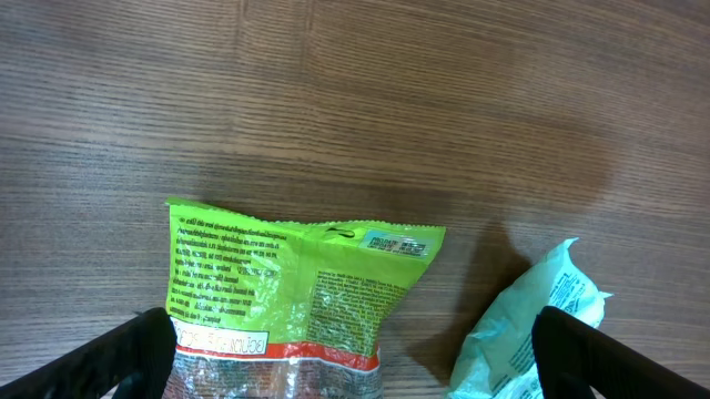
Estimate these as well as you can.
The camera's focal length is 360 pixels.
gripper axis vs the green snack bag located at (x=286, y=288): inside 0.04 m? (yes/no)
no
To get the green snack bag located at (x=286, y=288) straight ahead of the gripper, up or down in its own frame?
down
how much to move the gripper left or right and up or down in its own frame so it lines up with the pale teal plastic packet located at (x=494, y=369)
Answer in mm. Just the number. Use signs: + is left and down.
(-83, 113)
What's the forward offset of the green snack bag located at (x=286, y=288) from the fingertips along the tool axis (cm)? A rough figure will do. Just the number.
7
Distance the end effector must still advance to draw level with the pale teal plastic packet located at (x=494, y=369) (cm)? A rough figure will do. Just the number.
8
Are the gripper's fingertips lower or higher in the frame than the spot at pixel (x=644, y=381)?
higher
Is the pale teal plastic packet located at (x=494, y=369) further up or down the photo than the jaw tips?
down
